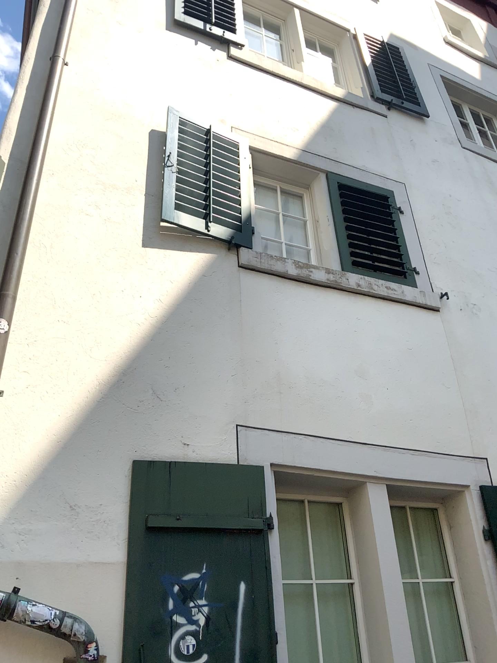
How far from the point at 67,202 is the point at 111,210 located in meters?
0.29

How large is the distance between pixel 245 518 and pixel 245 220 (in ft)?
8.34

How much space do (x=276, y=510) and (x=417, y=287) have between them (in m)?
2.33

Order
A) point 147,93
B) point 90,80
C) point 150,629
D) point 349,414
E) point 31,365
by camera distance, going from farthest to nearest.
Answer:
point 147,93 → point 90,80 → point 349,414 → point 31,365 → point 150,629

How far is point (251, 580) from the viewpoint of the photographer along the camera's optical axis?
290cm

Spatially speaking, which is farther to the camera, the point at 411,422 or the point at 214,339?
the point at 411,422

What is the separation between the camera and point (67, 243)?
11.4 feet

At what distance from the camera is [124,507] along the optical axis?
2.84m

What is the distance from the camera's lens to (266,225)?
15.8ft

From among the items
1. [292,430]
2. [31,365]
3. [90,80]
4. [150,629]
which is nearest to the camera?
[150,629]

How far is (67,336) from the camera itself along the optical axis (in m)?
3.18

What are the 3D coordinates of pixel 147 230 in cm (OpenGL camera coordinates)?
(-70, 68, -380)

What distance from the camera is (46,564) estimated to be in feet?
8.49

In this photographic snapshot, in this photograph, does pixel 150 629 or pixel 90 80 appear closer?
pixel 150 629

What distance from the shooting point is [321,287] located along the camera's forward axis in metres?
4.23

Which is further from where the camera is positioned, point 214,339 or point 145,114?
point 145,114

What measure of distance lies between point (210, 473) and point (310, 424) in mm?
810

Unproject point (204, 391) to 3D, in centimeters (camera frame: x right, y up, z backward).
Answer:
(-28, -38, -339)

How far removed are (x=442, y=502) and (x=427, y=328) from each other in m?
1.35

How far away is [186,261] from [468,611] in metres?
3.00

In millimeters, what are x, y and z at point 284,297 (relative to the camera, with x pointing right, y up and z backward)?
(256, 232, -4027)

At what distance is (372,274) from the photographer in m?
4.77

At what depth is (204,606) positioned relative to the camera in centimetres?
274
